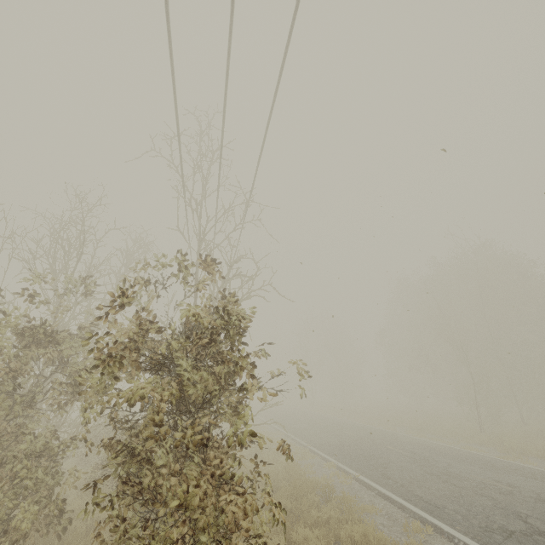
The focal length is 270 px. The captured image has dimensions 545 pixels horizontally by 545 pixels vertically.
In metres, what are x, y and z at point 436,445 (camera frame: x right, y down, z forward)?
(8.90, 9.41, 14.80)

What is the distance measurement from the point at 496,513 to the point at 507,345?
20.4 m

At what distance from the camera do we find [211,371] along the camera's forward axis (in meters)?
3.65

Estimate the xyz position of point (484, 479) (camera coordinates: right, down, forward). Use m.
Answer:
(7.38, 7.20, 9.46)

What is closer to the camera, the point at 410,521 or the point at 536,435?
the point at 410,521

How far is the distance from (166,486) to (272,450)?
45.7ft

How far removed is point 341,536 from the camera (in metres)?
6.13

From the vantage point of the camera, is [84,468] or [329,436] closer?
[84,468]

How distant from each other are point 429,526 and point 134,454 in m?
7.71

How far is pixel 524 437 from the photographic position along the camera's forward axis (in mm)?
15664

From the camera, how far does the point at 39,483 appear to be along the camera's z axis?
5309mm

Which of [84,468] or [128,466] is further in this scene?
[84,468]

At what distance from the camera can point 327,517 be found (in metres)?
7.19

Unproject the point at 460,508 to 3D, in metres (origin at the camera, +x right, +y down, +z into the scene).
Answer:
(5.20, 6.54, 7.55)

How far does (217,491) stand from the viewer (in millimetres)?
3383

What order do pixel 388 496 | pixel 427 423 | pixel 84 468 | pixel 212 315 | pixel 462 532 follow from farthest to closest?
pixel 427 423, pixel 84 468, pixel 388 496, pixel 462 532, pixel 212 315

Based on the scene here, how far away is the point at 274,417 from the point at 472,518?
2283 cm

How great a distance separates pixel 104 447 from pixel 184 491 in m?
1.53

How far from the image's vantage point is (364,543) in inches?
224

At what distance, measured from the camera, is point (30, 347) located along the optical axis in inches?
211

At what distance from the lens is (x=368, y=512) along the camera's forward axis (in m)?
7.93

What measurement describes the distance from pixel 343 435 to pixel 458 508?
10889mm

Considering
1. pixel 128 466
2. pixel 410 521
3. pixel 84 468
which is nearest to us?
pixel 128 466
